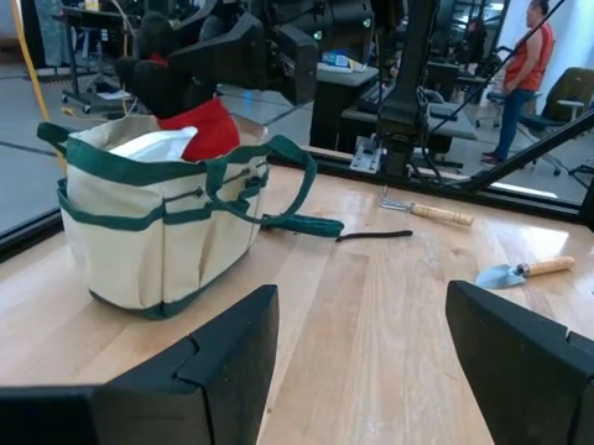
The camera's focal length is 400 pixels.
(1) The bag at (163, 218) is where the trowel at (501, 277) needs to go. Does it have to move closer to the camera or farther from the camera?
Solution: closer
(2) Toward which side of the frame must the bag at (163, 218) be moved to get to the trowel? Say left or right.
Solution: right
